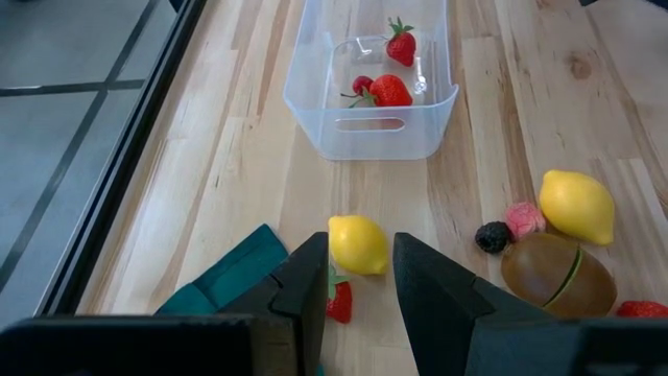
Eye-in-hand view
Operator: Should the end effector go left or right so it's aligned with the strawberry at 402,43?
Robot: right
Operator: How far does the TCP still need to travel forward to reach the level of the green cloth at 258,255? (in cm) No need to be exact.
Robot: 17 cm
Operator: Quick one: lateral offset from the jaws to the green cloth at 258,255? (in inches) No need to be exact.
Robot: left: 3 in
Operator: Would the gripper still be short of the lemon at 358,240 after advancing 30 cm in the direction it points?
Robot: no
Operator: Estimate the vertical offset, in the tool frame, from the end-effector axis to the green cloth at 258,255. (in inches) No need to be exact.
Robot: down: 4 in
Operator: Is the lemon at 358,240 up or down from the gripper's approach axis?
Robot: down
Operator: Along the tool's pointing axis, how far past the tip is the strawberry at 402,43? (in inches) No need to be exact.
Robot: 12 in
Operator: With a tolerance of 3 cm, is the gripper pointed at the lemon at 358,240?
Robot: no
